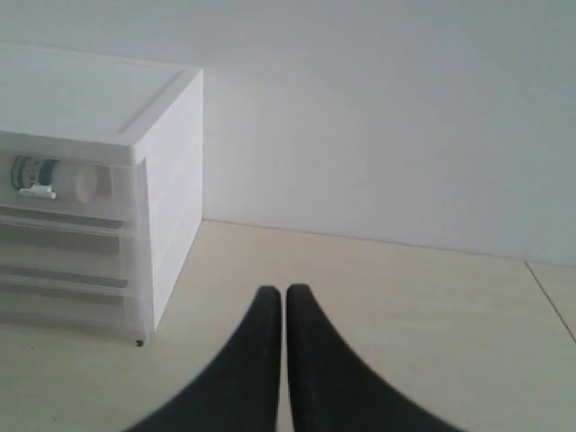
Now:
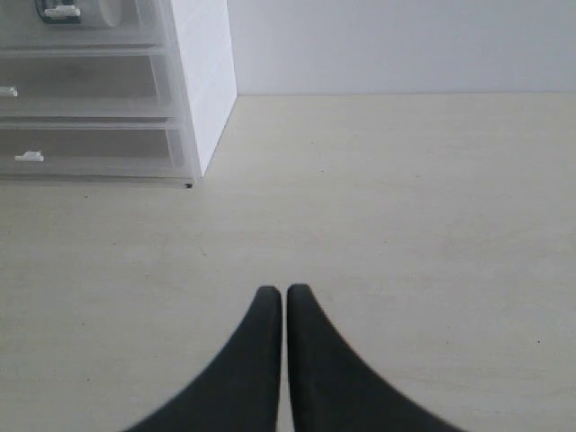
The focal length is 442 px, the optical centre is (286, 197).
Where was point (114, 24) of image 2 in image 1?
[87, 200]
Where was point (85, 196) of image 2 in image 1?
[31, 348]
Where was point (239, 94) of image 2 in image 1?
[204, 219]
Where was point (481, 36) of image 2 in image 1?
[432, 202]
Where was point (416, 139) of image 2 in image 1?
[366, 301]
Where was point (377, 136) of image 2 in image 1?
[331, 291]
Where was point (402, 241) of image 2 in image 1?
out of view
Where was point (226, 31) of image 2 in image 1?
[198, 170]
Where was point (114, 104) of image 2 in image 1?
[75, 264]
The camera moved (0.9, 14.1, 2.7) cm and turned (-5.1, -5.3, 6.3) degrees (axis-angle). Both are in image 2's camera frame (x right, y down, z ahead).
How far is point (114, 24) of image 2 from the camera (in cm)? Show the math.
Same point in image 1: (87, 200)
Lens distortion: small
Without the rotation = (87, 200) rotated by (5.1, 5.3, -6.3) degrees = (133, 180)
Disparity in y = 180 - 24 = 156 px
Pixels from centre = 180 - 197 = -17 px
Depth = (focal length * move down - pixels from centre * move ahead) / disparity = (442 * 14.1 - (-17) * 2.7) / 156 = (6232.2 - (-45.9)) / 156 = 6278.1 / 156 = 40.2 cm
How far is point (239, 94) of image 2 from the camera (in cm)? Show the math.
Same point in image 1: (204, 219)
Lens distortion: small
Without the rotation = (204, 219) rotated by (5.1, 5.3, -6.3) degrees = (246, 186)
Disparity in y = 186 - 94 = 92 px
Pixels from centre = 186 - 197 = -11 px
Depth = (focal length * move down - pixels from centre * move ahead) / disparity = (442 * 14.1 - (-11) * 2.7) / 92 = (6232.2 - (-29.7)) / 92 = 6261.9 / 92 = 68.1 cm
